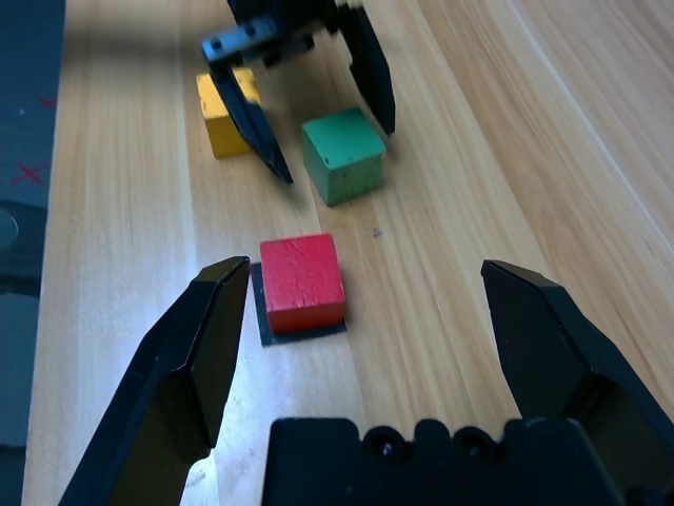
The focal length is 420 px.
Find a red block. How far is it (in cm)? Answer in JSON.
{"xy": [305, 295], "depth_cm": 21.7}
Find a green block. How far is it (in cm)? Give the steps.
Location: (344, 150)
Endpoints: (328, 116), (360, 193)
Size in pixels = √((360 - 328)² + (193 - 116)²) = 83 px
Actual size ≈ 5.4 cm
Distance = focal length · actual size / size in pixels = 420 · 5.4 / 83 = 27.3 cm
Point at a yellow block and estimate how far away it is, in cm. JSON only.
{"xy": [228, 142], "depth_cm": 28.6}
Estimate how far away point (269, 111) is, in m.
0.321
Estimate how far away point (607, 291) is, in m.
0.248
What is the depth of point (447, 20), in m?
0.376
